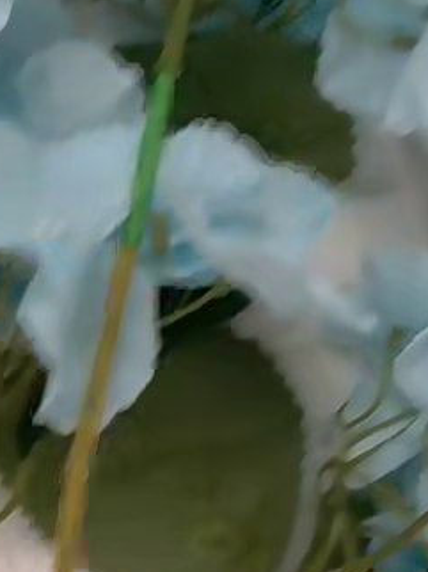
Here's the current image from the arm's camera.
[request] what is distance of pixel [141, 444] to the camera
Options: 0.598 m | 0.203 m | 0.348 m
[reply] 0.203 m
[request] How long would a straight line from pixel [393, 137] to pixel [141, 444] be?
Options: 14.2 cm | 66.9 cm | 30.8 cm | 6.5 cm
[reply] 14.2 cm
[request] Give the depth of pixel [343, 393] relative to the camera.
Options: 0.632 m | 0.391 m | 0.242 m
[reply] 0.242 m
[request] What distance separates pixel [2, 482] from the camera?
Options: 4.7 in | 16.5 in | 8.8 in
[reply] 8.8 in
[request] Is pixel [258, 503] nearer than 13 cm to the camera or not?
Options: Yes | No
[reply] No
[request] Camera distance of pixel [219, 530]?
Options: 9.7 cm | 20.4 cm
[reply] 20.4 cm
